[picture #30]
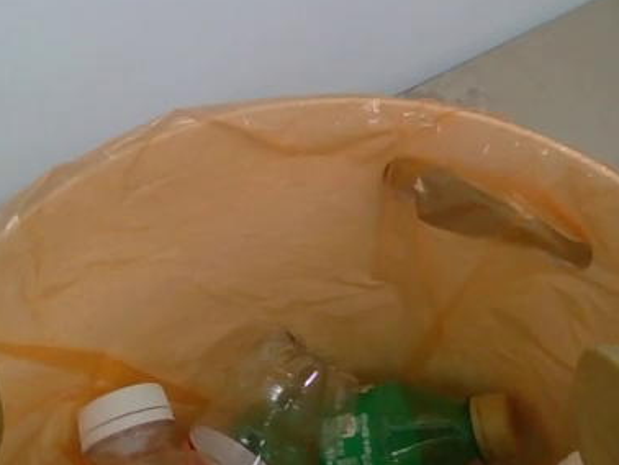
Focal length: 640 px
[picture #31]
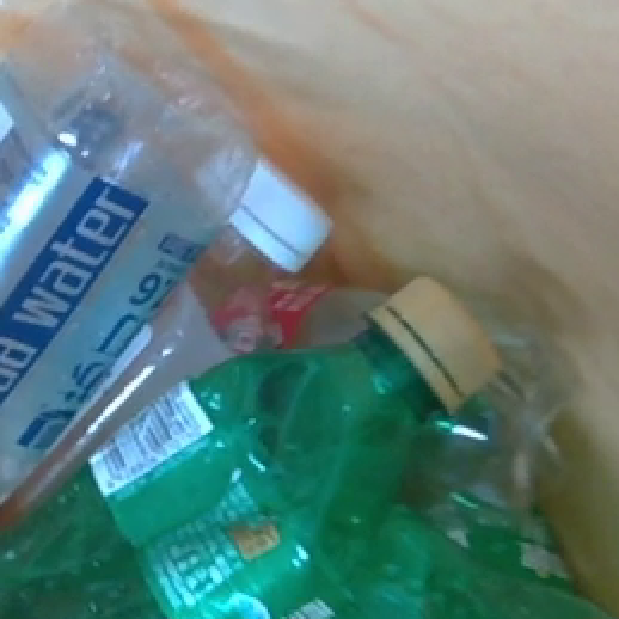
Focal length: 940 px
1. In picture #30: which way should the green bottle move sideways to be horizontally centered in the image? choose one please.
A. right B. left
B.
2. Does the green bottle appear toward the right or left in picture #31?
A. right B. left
B.
